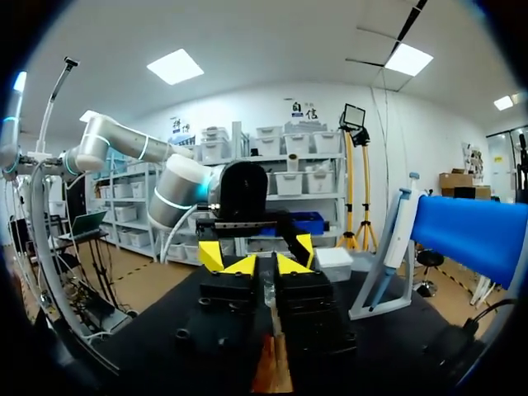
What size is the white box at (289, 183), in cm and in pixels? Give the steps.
Real size ~ 24.8 cm
Edges: (276, 183), (301, 183)
Size in pixels = 301 - 276 = 25 px
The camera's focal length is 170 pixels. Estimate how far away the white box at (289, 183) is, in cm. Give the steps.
Depth = focal length * real size / size in pixels = 170 * 24.8 / 25 = 168.6 cm
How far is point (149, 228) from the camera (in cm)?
206.6
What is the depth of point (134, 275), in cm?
157.3
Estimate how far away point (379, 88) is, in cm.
205.8
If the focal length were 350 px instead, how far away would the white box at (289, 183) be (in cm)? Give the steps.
Depth = focal length * real size / size in pixels = 350 * 24.8 / 25 = 347.2 cm
